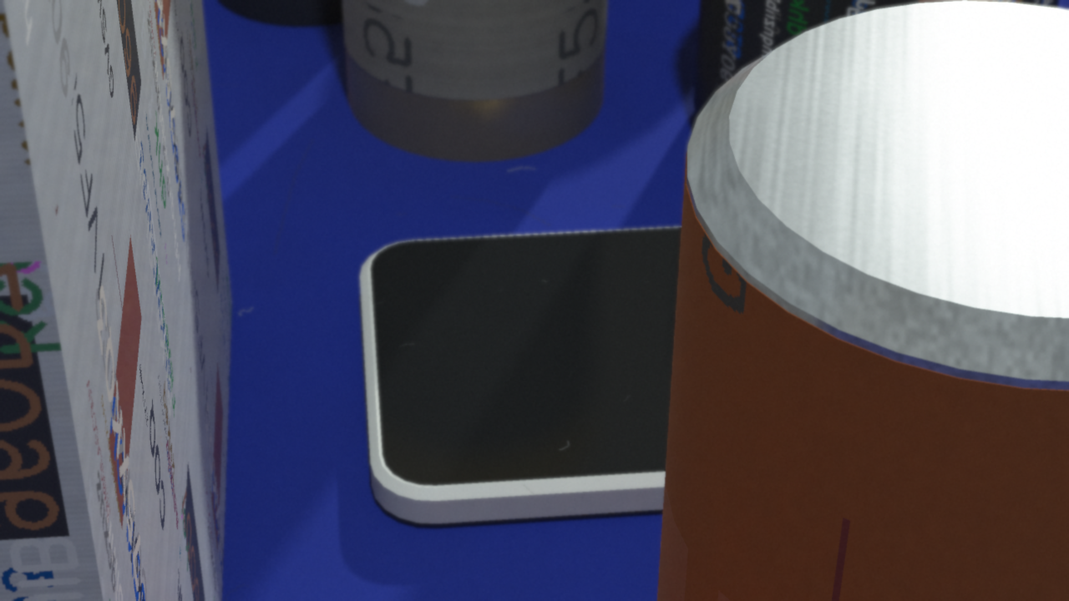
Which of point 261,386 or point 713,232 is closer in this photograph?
point 713,232

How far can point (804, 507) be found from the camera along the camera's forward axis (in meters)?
0.199

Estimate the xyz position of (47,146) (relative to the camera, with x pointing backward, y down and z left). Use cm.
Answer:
(-16.2, -1.2, 3.9)

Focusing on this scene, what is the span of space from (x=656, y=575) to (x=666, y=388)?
38mm

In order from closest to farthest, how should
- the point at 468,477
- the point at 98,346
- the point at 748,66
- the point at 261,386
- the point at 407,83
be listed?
the point at 98,346
the point at 748,66
the point at 468,477
the point at 261,386
the point at 407,83

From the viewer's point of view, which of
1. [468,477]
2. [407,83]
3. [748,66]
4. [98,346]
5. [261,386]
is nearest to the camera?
[98,346]

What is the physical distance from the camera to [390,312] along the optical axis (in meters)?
0.367

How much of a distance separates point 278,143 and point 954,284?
0.859 feet

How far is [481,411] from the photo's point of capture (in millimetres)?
345

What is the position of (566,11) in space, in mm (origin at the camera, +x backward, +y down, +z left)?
(-409, -58, -6)

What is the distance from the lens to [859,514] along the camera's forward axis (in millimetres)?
195

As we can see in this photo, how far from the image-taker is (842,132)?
204 mm

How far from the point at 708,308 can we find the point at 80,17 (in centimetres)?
6.6

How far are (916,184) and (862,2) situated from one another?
0.609ft

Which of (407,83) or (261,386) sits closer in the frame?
(261,386)

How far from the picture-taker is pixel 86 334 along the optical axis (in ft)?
0.587

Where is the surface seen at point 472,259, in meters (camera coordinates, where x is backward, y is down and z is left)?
(-0.380, -0.008, 0.012)

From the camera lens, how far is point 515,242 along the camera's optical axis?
15.14 inches

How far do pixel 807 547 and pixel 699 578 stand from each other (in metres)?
0.022

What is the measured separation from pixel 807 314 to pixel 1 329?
7.2 centimetres

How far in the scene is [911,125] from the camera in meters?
0.205

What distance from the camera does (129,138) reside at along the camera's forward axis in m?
0.222
